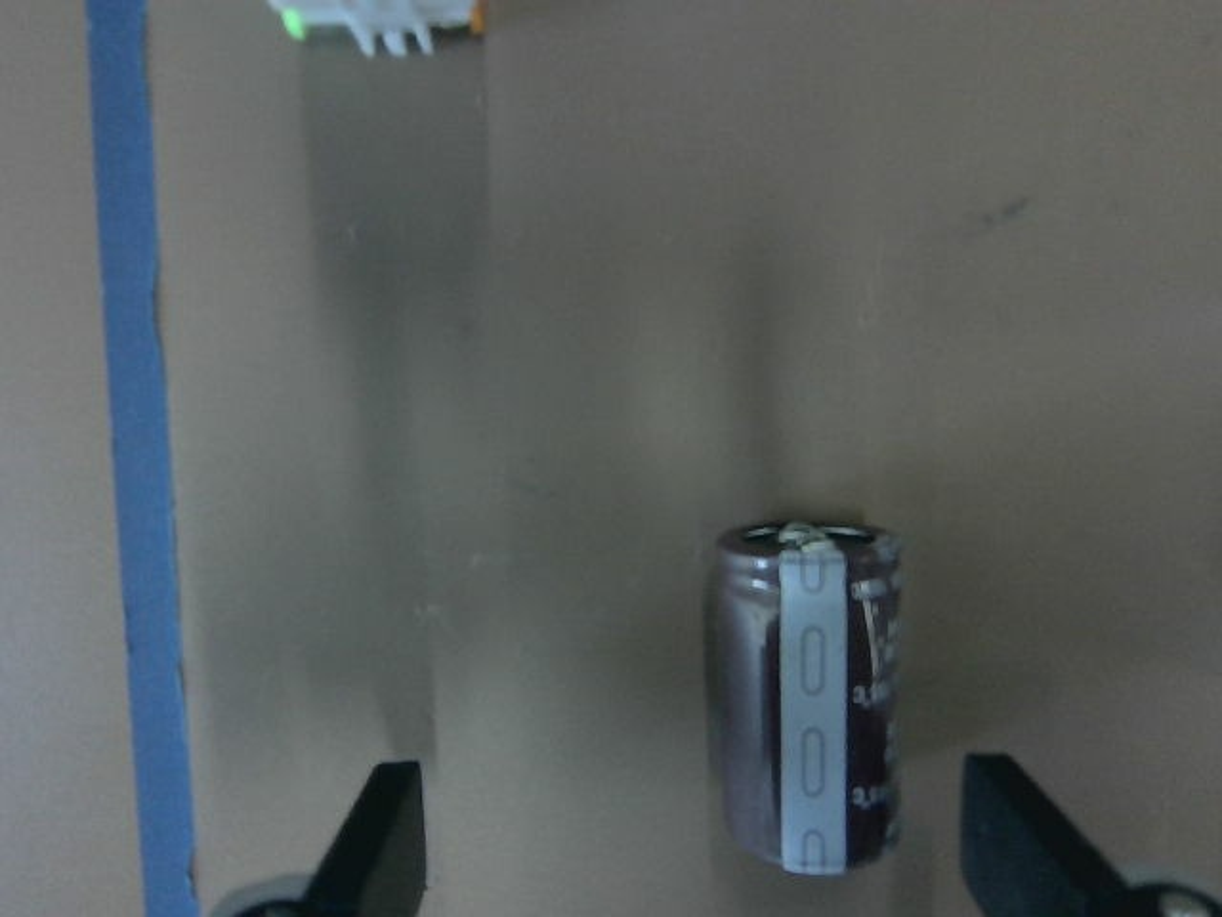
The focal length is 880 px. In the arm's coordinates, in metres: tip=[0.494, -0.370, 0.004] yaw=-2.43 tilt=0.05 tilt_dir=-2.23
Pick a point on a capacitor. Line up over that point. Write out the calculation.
Capacitor: at (804, 593)
Going straight down, the gripper lands at: (680, 763)
Error right in the image ~ 0.017 m
Error up in the image ~ 0.038 m
Image right, in the arm's axes = (cos(yaw), sin(yaw)) = (cos(-2.43), sin(-2.43)) = (-0.757, -0.653)
Image up, in the arm's axes = (-sin(yaw), cos(yaw)) = (0.653, -0.757)
Move = error right * image right + error up * image up = 0.017 * (-0.757, -0.653) + 0.038 * (0.653, -0.757) = (0.012, -0.040) m
Goal = tip + move = (0.494, -0.370) + (0.012, -0.040) = (0.506, -0.410) m
Length of the move = sqrt(0.012**2 + (-0.040)**2) = 0.042 m
Lined up already (within 0.02 m)? 0.042 >= 0.02, so no
